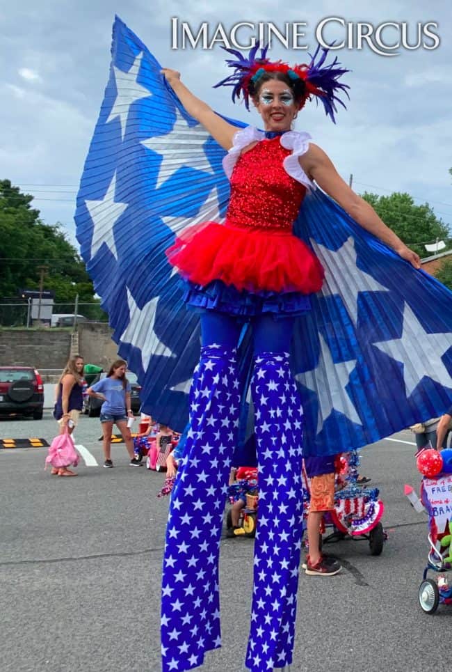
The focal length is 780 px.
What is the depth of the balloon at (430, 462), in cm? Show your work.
Edges: (429, 448), (429, 479)
Physical size ≈ 16.5 cm
Apparent size = 479 - 448 = 31 px
Depth = focal length · physical size / apparent size = 780 · 16.5 / 31 = 415.2 cm
